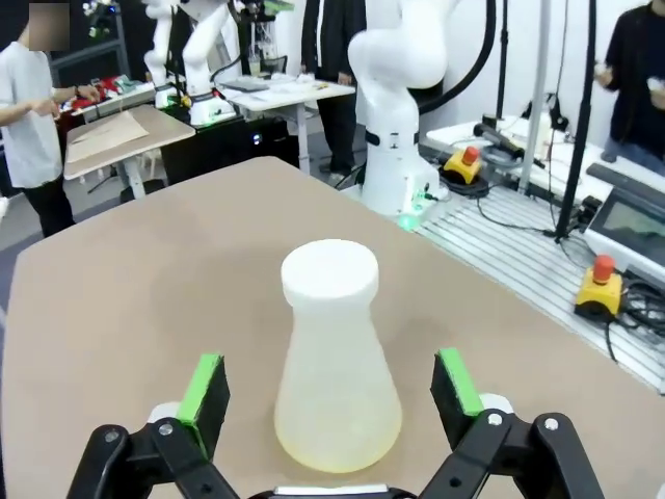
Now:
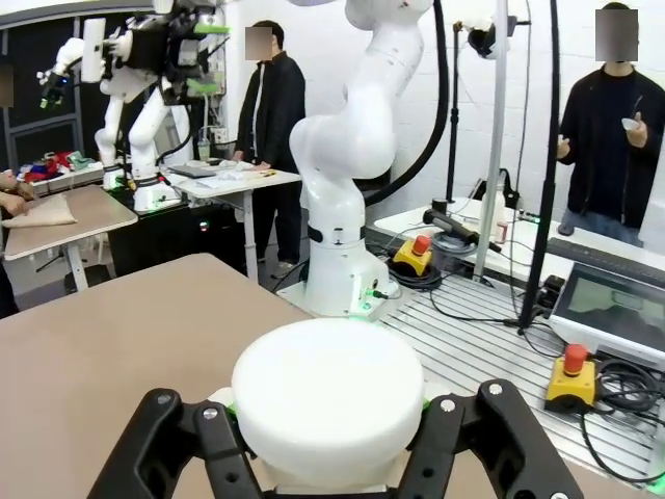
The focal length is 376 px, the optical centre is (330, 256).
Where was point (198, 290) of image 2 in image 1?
[267, 187]
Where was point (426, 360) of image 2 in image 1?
[472, 259]
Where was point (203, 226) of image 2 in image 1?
[256, 139]
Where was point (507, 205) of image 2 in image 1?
[554, 127]
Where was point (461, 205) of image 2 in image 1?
[510, 122]
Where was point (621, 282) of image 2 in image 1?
[656, 213]
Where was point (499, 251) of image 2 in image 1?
[543, 167]
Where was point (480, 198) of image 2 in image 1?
[527, 117]
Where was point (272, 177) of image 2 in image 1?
[325, 90]
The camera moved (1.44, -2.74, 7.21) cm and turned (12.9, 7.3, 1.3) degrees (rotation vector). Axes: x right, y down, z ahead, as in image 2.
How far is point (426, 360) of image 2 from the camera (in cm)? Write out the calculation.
In image 1: (472, 259)
Lens distortion: too large to triangulate
Estimated depth ≈ 64.6 cm
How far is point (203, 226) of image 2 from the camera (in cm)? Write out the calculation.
In image 1: (256, 139)
Lens distortion: small
With the camera's turn undone = (256, 139) rotated by (-12.9, -7.3, -1.3) degrees = (207, 227)
Shift in x = 207 - 203 = 4 px, too small to triangulate
Estimated depth ≈ 256.2 cm
